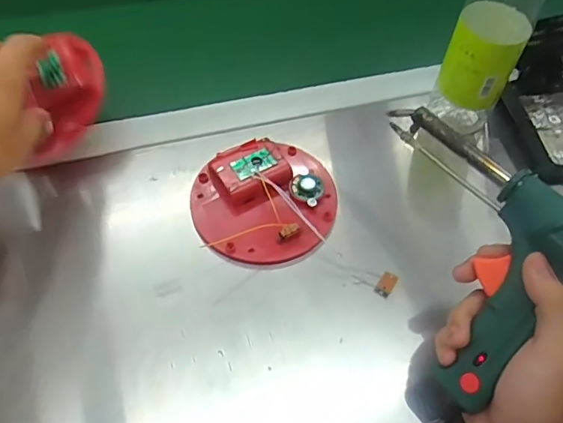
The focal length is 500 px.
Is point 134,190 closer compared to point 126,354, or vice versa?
point 126,354

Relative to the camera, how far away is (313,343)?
368 mm

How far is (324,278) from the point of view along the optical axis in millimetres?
396

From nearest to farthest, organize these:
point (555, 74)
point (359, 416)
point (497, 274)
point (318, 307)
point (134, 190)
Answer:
point (497, 274), point (359, 416), point (318, 307), point (134, 190), point (555, 74)

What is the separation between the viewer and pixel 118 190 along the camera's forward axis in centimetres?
44.1

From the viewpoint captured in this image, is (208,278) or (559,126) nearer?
(208,278)

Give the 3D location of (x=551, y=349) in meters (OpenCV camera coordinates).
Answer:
(0.151, 0.077, 0.268)

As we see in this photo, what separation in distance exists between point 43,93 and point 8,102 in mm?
81

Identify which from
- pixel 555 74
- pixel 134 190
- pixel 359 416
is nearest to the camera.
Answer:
pixel 359 416

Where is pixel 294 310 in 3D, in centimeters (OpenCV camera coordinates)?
(1.1, 7.4, 37.7)

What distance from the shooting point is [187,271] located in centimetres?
39.2

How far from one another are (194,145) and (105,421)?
0.813 ft

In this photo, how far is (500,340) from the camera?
0.302 meters

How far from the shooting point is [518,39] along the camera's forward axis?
421 millimetres

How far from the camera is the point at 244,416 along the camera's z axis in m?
0.345

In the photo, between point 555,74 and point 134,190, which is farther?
point 555,74

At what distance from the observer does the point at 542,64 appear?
0.490 metres

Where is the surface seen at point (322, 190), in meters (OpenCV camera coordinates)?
(0.037, -0.019, 0.432)

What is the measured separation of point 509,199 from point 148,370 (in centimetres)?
26.8

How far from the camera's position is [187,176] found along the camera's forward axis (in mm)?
450

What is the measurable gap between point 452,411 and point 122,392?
0.214 meters

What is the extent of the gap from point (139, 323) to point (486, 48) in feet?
1.154

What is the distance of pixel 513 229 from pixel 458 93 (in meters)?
0.177
